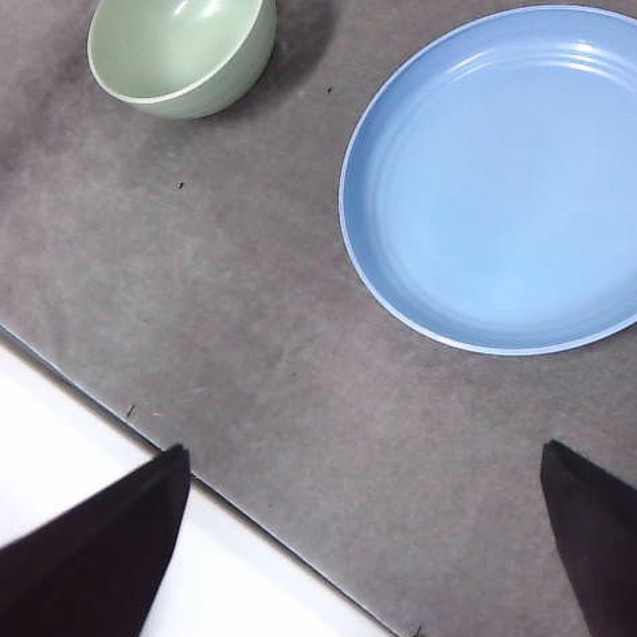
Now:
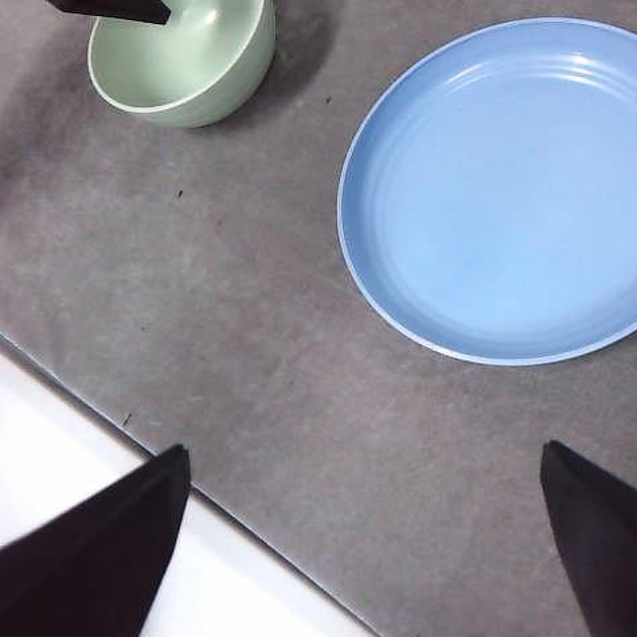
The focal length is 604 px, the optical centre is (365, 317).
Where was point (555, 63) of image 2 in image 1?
[558, 51]
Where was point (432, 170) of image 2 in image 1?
[434, 159]
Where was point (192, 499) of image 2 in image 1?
[195, 490]
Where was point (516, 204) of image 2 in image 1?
[519, 194]
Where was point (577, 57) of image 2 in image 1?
[580, 44]
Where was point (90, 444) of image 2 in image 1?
[93, 435]
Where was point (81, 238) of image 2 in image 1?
[82, 230]
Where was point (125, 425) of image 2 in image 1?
[128, 416]
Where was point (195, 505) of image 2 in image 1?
[198, 496]
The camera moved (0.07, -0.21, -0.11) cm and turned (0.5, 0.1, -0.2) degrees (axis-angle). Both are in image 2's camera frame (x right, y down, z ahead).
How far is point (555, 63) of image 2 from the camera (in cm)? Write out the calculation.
Match in image 1: (558, 51)
Lens distortion: small
Corrected for the turn = (558, 51) rotated by (-0.5, -0.1, 0.2) degrees = (557, 58)
Shift in y = 58 − 63 = -5 px, too small to triangulate
Depth ≈ 35.0 cm
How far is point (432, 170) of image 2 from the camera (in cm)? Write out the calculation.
Match in image 1: (434, 159)
Lens distortion: small
Corrected for the turn = (434, 159) rotated by (-0.5, -0.1, 0.2) degrees = (433, 165)
Shift in y = 165 − 170 = -5 px, too small to triangulate
Depth ≈ 36.0 cm
